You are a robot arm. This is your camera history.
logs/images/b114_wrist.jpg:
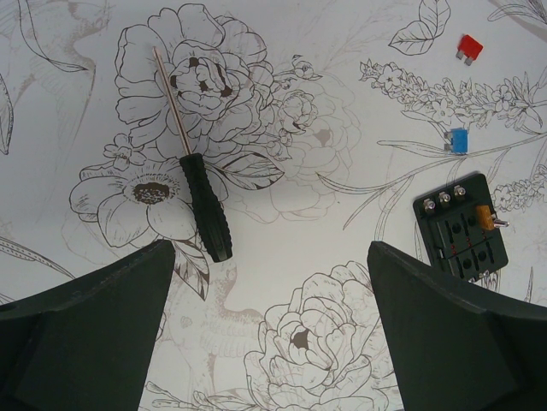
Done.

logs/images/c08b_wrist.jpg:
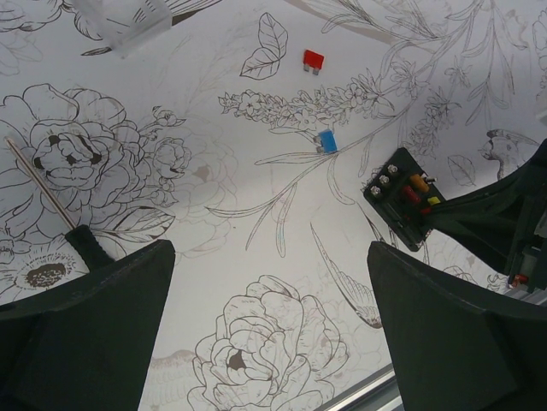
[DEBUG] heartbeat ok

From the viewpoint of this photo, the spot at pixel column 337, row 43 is 321 millimeters away.
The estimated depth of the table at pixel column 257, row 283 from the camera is 280 millimeters.
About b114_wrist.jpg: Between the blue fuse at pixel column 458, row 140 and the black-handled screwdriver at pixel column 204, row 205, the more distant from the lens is the blue fuse.
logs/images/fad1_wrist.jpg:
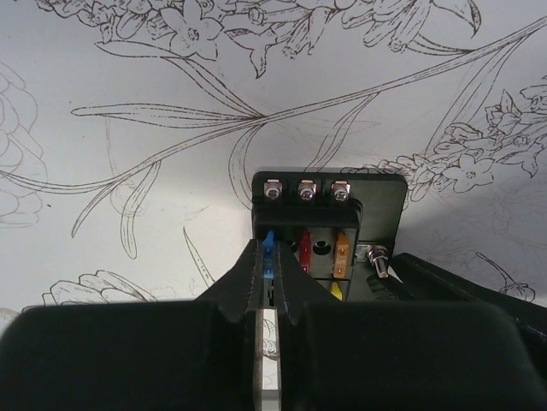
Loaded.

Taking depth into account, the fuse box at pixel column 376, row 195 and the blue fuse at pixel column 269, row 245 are 54 millimeters apart.
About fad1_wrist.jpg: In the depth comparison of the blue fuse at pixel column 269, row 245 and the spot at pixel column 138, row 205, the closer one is the blue fuse at pixel column 269, row 245.
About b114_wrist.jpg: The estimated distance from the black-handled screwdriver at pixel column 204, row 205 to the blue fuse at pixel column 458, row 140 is 212 millimeters.
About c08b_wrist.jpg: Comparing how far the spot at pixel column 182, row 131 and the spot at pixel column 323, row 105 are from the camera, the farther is the spot at pixel column 323, row 105.
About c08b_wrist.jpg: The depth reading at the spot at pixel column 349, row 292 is 312 millimeters.
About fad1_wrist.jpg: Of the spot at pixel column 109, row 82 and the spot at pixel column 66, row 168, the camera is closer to the spot at pixel column 109, row 82.
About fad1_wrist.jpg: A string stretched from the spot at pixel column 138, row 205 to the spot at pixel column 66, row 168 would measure 37 millimeters.
